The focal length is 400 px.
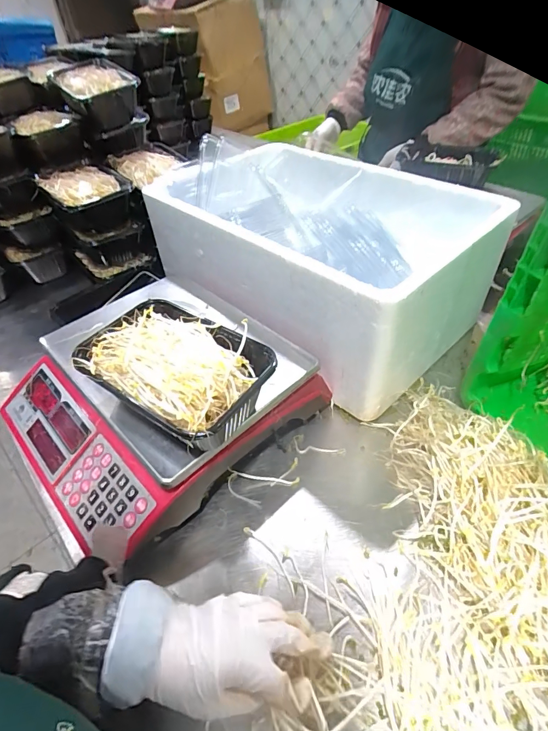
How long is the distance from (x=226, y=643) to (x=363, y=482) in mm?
232

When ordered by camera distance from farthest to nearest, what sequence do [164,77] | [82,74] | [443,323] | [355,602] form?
[164,77] → [82,74] → [443,323] → [355,602]

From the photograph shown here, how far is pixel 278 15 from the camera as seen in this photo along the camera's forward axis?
2012mm

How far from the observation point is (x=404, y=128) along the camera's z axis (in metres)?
1.01

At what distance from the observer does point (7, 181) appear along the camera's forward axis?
72.0 cm

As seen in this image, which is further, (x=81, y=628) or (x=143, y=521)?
(x=143, y=521)

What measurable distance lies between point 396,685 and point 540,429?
33.1 centimetres

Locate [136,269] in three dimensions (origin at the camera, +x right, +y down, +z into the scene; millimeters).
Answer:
(-255, -177, 736)

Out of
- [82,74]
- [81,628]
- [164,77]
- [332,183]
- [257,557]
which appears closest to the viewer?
[81,628]

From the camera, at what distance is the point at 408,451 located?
1.551 ft

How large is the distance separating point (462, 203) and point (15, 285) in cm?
82.9

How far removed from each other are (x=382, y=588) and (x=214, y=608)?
0.17 metres

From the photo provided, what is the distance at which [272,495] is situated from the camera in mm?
465

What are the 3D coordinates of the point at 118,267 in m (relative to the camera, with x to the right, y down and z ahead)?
(-0.292, -0.184, 0.744)

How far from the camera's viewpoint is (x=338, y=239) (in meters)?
0.60

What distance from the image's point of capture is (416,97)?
0.91 meters

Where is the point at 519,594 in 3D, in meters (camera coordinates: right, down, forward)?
(0.215, 0.201, 0.348)

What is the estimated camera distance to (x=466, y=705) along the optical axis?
314mm

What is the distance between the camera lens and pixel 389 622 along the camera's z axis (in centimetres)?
35.7

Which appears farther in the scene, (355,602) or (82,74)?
(82,74)

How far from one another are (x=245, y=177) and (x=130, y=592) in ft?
2.17

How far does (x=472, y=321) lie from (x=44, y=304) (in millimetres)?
774

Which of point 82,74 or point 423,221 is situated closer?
point 423,221
